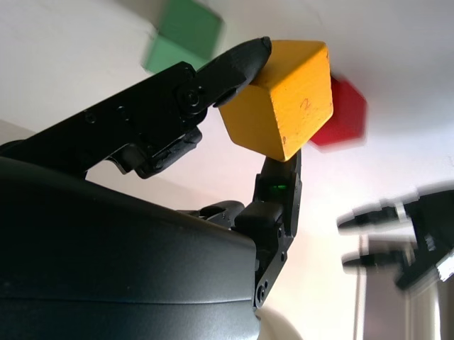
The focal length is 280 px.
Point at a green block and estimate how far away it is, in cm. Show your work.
Pixel: (186, 34)
Edges: (155, 29), (213, 53)
Apparent size = sqrt((213 - 155)^2 + (53 - 29)^2) = 63 px
True size: about 4.5 cm
Distance from the camera = focal length * true size / apparent size = 280 * 4.5 / 63 = 20.0 cm
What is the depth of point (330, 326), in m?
1.114
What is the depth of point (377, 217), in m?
0.364
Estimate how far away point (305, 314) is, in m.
1.076
